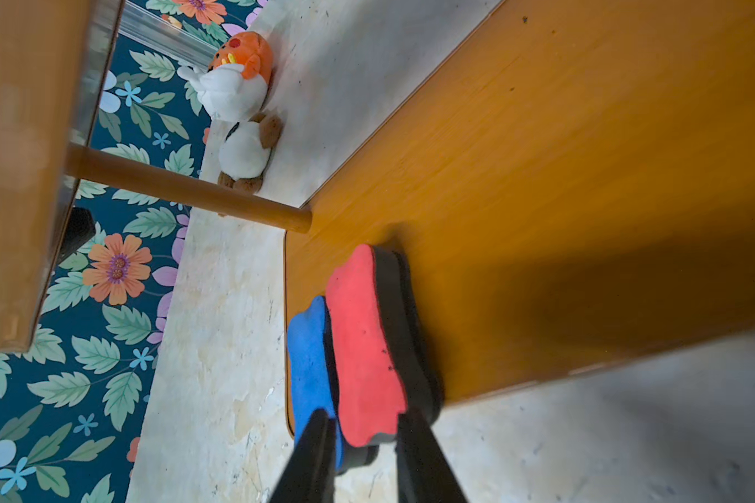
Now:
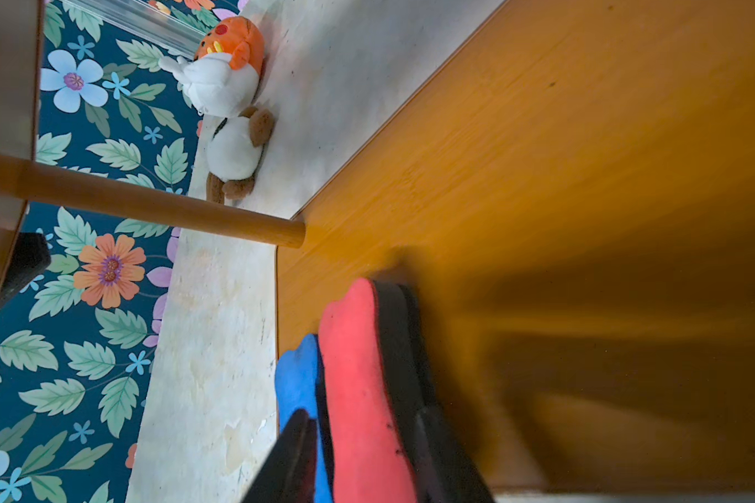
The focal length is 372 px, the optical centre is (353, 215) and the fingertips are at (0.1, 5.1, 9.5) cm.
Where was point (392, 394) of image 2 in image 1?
[386, 328]
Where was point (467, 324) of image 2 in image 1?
[444, 277]
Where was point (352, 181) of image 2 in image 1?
[354, 172]
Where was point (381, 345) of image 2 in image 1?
[378, 293]
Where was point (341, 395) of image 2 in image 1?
[345, 337]
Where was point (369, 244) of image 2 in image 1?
[367, 224]
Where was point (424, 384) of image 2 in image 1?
[412, 326]
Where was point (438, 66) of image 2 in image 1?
[427, 76]
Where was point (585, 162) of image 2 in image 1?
[532, 146]
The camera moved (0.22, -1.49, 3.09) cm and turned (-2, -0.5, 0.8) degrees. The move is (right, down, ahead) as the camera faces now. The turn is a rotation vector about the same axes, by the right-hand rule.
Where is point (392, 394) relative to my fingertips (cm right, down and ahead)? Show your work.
Same point in image 1: (386, 328)
Lens distortion: small
Without the rotation = (386, 328) rotated by (2, 0.5, -0.8) degrees = (390, 314)
Shift in y = 314 - 394 = -80 px
Pixels from centre = 314 - 215 = 99 px
Depth = (focal length × move down - pixels from centre × move ahead) / shift = (372 × (-1.49) - 99 × 3.09) / (-80) = (-554.28 - 305.91) / (-80) = -860.19 / (-80) = 10.8 cm
Right of the camera ≈ 1.1 cm
Down from the camera ≈ 4.9 cm
Offset = (right, down, depth) - fingertips = (1.1, 4.9, 10.8) - (0.1, 5.1, 9.5) = (1.0, -0.2, 1.3) cm
Would closing now pinch that exact spot? maybe
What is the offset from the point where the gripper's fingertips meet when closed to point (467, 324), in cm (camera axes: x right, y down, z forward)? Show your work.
Same point in image 1: (444, 277)
Lens distortion: small
Without the rotation = (444, 277) rotated by (2, 0.5, -0.8) degrees = (448, 263)
Shift in y = 263 - 324 = -61 px
Pixels from centre = 263 - 215 = 48 px
Depth = (focal length × move down - pixels from centre × move ahead) / shift = (372 × (-1.49) - 48 × 3.09) / (-61) = (-554.28 - 148.32) / (-61) = -702.6 / (-61) = 11.5 cm
Right of the camera ≈ 3.5 cm
Down from the camera ≈ 3.1 cm
Offset = (right, down, depth) - fingertips = (3.5, 3.1, 11.5) - (0.1, 5.1, 9.5) = (3.4, -2.0, 2.0) cm
Would closing now pinch that exact spot? no
